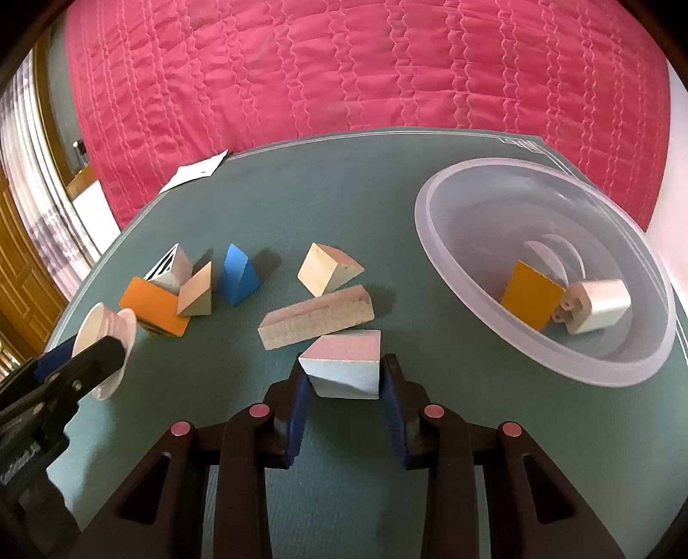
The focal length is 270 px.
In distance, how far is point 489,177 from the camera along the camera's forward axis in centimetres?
19.9

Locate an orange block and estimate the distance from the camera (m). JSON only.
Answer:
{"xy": [531, 297], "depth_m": 0.107}

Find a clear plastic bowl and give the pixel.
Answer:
[439, 224]

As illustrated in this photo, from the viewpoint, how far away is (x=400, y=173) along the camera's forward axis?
27.3 centimetres

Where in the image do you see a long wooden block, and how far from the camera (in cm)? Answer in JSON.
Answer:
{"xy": [316, 318], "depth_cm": 13.1}

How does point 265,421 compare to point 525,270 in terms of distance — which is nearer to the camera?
point 265,421

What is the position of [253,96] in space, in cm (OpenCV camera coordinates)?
(-17.5, -37.2, 38.4)

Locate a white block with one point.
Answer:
(602, 303)

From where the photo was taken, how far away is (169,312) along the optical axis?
161 mm

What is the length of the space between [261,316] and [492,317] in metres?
0.135

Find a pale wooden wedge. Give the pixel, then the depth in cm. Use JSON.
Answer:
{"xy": [329, 269], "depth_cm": 16.1}

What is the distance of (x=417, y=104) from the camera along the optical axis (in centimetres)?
37.2

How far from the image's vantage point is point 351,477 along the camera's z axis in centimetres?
9.5

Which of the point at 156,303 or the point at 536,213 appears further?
the point at 536,213

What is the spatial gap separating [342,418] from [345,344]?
1.44 inches

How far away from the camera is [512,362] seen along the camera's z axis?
0.383ft

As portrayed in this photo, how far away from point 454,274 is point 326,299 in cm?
6.6

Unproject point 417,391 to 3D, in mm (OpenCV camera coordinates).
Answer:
(26, 36, 89)

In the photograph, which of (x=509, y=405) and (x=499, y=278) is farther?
(x=499, y=278)

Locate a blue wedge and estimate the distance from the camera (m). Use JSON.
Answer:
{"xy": [237, 273], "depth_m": 0.171}

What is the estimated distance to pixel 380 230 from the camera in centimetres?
20.7

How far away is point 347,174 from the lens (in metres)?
0.289

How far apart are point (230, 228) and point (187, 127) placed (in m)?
0.414
